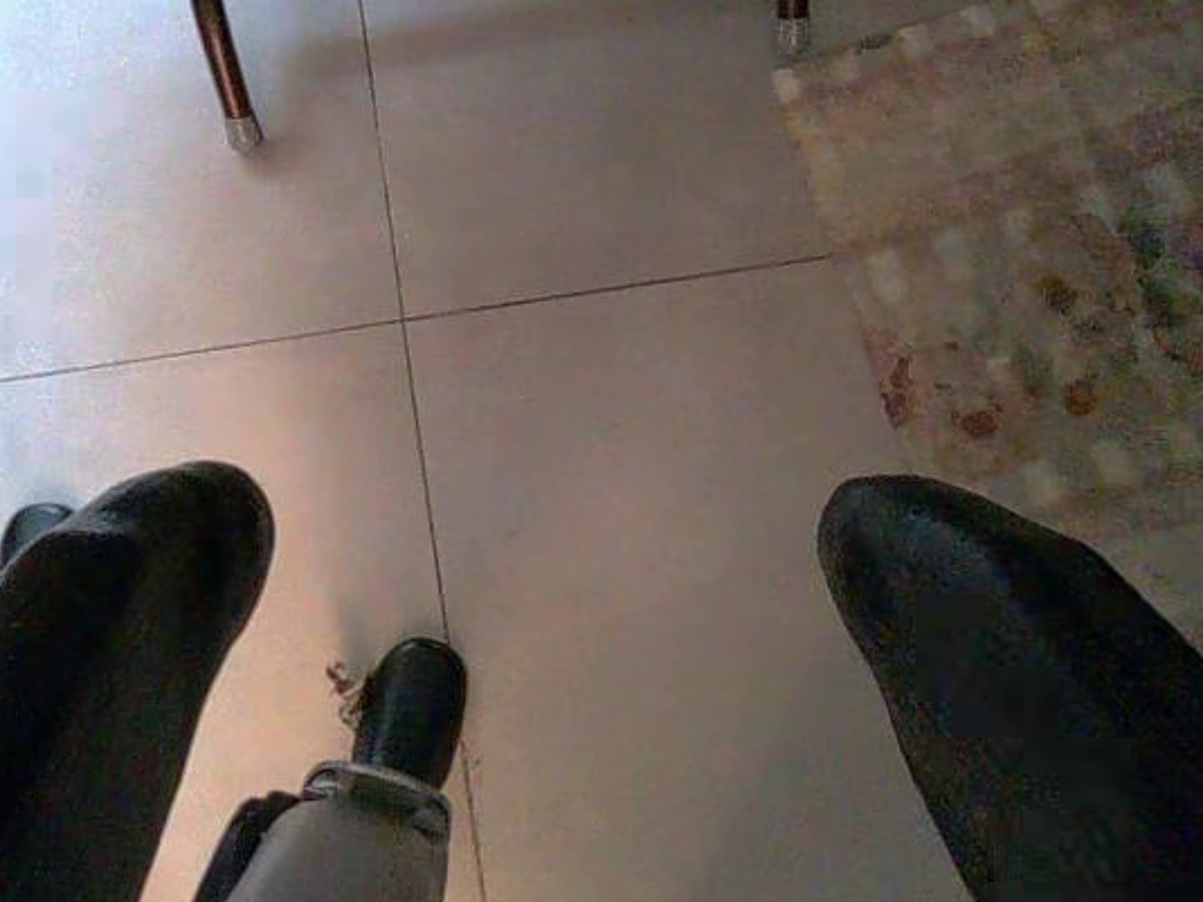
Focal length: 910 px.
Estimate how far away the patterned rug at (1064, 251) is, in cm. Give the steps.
Real size ≈ 41.1 cm
Edge pixels: (986, 5), (1152, 527)
Apparent size = sqrt((1152 - 986)^2 + (527 - 5)^2) = 548 px
Depth = focal length * real size / apparent size = 910 * 41.1 / 548 = 68.2 cm
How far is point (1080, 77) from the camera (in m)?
0.684
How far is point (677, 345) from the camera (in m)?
0.673
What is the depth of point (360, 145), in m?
0.689
